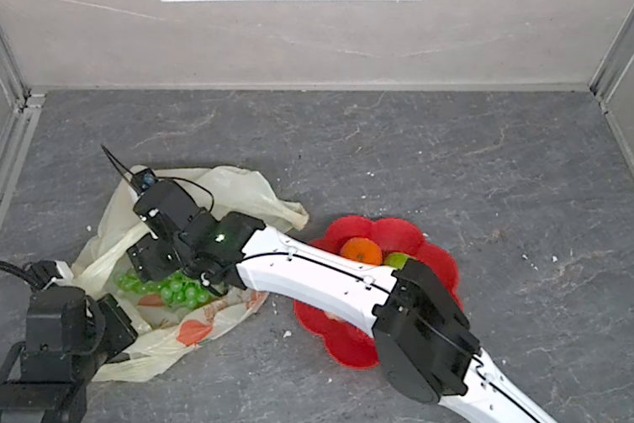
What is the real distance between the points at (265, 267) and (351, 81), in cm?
65.6
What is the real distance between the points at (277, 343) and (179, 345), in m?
0.157
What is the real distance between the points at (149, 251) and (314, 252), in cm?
28.0
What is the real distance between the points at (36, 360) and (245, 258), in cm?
23.5
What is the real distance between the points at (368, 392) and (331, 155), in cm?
42.5
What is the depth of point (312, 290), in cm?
65.3
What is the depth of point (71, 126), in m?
1.170
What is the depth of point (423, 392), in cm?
62.2
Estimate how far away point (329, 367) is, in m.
0.882
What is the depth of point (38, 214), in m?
1.048
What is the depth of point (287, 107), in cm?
120.5
